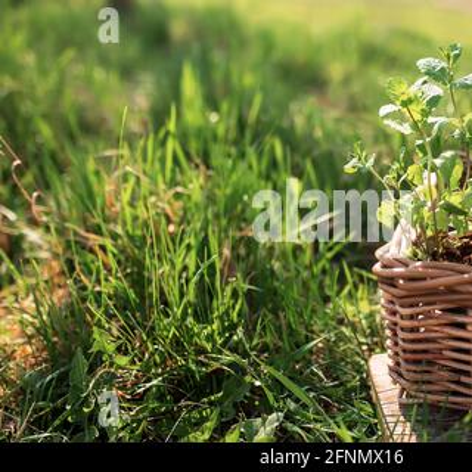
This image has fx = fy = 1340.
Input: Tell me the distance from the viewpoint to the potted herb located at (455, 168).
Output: 1.30m
